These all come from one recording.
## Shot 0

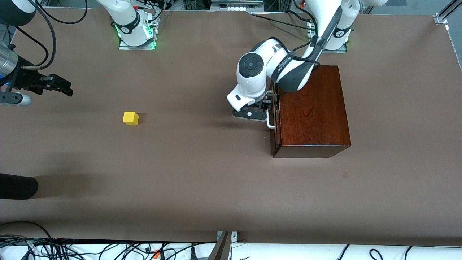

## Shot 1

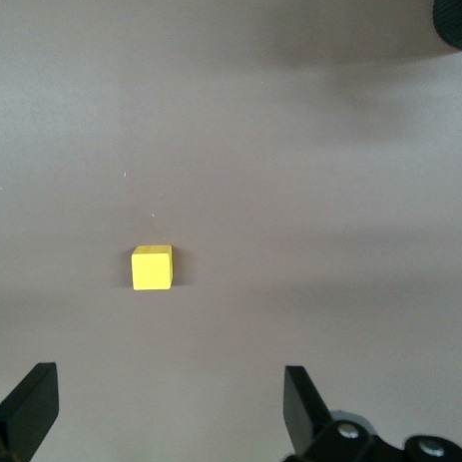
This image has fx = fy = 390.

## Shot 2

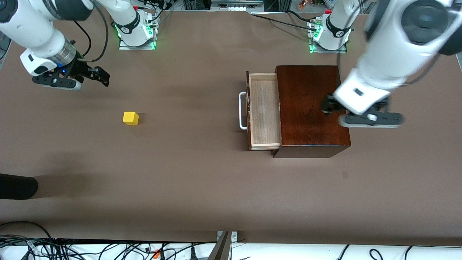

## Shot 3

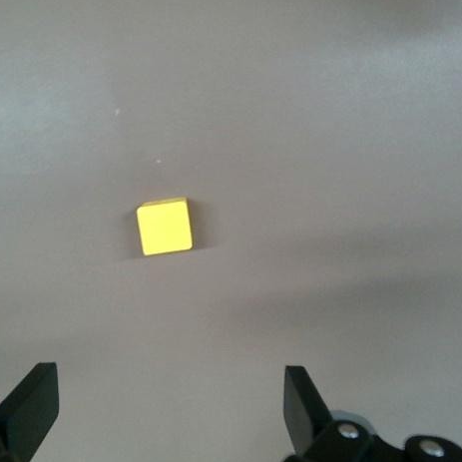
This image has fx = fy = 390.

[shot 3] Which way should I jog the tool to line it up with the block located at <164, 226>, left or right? left
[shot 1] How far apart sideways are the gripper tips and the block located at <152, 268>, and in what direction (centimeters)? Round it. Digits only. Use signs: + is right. -5
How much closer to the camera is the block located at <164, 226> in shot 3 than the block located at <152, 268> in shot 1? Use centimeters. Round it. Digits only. 12
